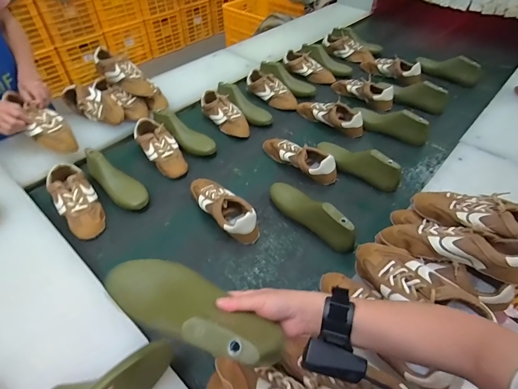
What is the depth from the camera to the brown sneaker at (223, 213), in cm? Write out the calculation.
Opposite edges: (192, 182), (259, 236)
Real size parallel to the image plane ≈ 22.8 cm
Apparent size = √((259 - 192)² + (236 - 182)²) = 86 px
Focal length ≈ 320 px
Distance = focal length · real size / apparent size = 320 · 22.8 / 86 = 84.8 cm
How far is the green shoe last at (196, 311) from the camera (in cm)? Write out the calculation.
Opposite edges: (111, 270), (281, 355)
Real size parallel to the image plane ≈ 24.6 cm
Apparent size = √((281 - 111)² + (355 - 270)²) = 190 px
Distance = focal length · real size / apparent size = 320 · 24.6 / 190 = 41.4 cm
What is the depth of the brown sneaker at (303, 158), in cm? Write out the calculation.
Opposite edges: (264, 142), (336, 178)
Real size parallel to the image plane ≈ 24.9 cm
Apparent size = √((336 - 264)² + (178 - 142)²) = 80 px
Distance = focal length · real size / apparent size = 320 · 24.9 / 80 = 99.6 cm
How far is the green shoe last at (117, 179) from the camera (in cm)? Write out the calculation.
Opposite edges: (85, 153), (148, 201)
Real size parallel to the image plane ≈ 22.6 cm
Apparent size = √((148 - 85)² + (201 - 153)²) = 79 px
Distance = focal length · real size / apparent size = 320 · 22.6 / 79 = 91.5 cm
